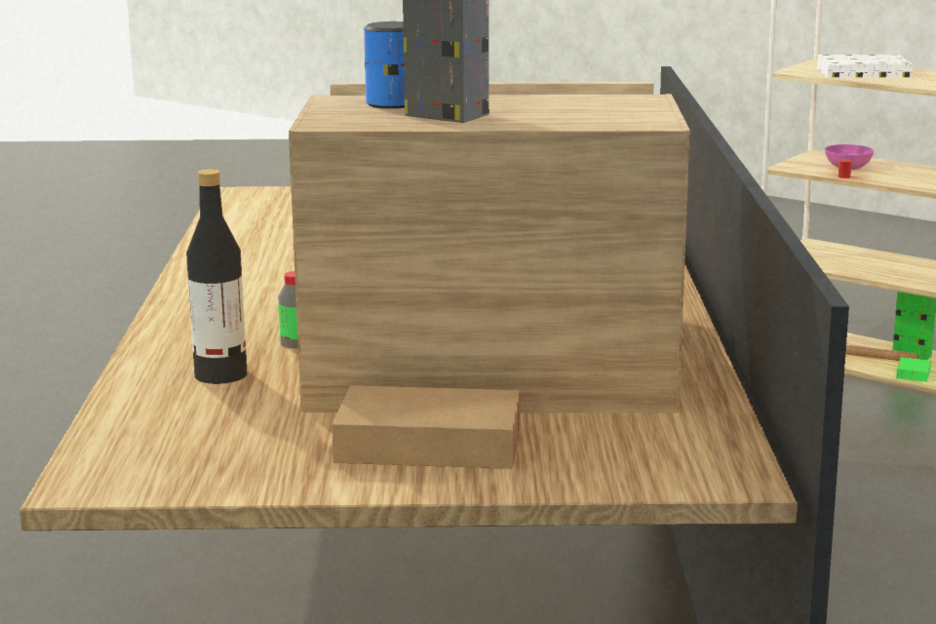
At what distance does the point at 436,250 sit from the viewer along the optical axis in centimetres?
208.7

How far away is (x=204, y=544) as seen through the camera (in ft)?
10.357

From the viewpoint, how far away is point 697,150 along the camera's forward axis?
9.206 feet

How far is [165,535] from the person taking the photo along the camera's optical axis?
319.5cm

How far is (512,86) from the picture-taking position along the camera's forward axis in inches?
94.80

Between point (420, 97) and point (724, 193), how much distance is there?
0.631m

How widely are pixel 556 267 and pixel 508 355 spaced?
13.8cm

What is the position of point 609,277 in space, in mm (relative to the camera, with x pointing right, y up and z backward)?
(187, 46, -2093)

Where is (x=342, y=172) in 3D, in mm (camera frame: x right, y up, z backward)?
(-162, 181, -2057)

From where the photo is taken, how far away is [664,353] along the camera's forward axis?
2.125m

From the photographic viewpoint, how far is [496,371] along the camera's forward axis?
2139 millimetres

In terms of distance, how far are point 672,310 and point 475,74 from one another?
0.405m

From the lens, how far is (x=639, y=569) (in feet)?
9.981

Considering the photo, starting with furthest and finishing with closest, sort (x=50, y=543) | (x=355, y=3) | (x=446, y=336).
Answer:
(x=355, y=3), (x=50, y=543), (x=446, y=336)

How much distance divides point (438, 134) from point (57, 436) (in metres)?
1.953

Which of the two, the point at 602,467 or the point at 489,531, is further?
the point at 489,531

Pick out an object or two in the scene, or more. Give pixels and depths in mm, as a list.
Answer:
- can (384, 64): 2156 mm

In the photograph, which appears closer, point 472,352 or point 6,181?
point 472,352
